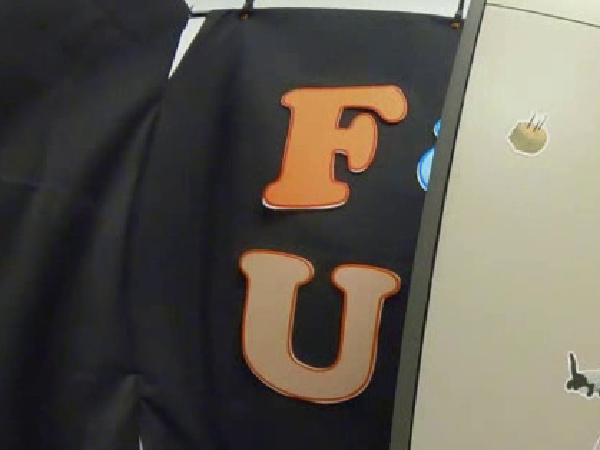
**Question:** How far does the camera sit from pixel (347, 25), in centimetres? Roughly is fine. Spell it out.
**Answer:** One hundred five centimetres.

**Question:** What's the distance to pixel (381, 346) from the camera position, in centimetres? Roughly is fine. Spell it out.
**Answer:** Eighty-three centimetres.

**Question:** Which lies at the greater depth: pixel (380, 172) or pixel (563, 131)?
**Answer:** Pixel (380, 172).

**Question:** What's the distance from my viewpoint to pixel (596, 427), in centimetres? Roughly is fine. Spell it out.
**Answer:** Thirty centimetres.

